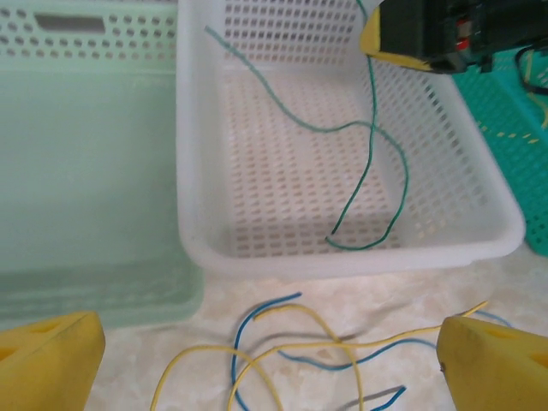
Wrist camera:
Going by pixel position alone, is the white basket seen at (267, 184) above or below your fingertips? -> above
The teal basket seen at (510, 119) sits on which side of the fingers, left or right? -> right
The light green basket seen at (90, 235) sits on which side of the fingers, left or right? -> left
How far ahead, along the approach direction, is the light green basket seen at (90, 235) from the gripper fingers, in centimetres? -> around 19.8 cm
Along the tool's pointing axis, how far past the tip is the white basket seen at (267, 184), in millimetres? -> around 266 mm
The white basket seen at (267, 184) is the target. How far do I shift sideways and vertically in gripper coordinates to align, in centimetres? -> 0.4 cm to the left and 6.3 cm down
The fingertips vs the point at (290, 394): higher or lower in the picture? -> higher
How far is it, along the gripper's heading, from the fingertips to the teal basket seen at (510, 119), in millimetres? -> around 286 mm
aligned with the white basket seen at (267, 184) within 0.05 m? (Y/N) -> N
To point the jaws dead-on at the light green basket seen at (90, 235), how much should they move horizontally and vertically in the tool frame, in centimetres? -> 16.8 cm to the left and 8.8 cm down
